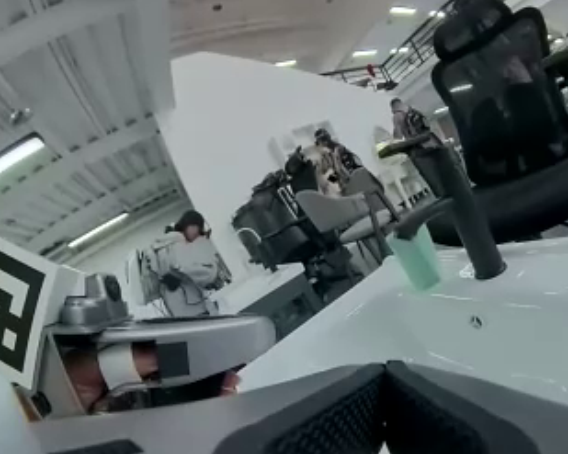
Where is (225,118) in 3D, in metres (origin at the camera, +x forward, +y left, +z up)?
(3.372, 0.744, 1.272)

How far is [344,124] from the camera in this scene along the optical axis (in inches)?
162.41

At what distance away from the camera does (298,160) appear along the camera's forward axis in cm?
212.8

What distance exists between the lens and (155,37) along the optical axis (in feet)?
6.046

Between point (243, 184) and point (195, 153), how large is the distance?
0.612 metres

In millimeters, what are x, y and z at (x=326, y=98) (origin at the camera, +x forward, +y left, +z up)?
(4112, -561, 1995)

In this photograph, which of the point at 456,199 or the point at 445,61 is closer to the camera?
the point at 456,199

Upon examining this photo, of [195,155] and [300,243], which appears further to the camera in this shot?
[195,155]

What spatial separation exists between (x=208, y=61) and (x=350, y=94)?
2.252 meters

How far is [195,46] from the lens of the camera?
575.1 centimetres

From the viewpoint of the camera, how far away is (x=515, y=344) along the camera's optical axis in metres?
0.208

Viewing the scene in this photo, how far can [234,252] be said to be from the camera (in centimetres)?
295.3

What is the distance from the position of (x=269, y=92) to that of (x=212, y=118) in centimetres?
93.0

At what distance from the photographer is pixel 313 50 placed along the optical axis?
6485 mm

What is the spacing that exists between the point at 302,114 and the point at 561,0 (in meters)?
4.534

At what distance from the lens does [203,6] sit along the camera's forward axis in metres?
4.829

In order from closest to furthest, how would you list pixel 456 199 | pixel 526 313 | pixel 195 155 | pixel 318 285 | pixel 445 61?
pixel 526 313 < pixel 456 199 < pixel 445 61 < pixel 318 285 < pixel 195 155

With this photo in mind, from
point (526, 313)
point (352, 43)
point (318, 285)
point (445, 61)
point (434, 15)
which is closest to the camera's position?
point (526, 313)

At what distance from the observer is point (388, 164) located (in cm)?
405.4

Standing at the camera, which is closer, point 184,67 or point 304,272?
point 304,272

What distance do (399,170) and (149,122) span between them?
11.404ft

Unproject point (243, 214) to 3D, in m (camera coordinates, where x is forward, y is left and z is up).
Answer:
(2.639, 0.367, 0.115)

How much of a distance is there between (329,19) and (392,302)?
7.573 m
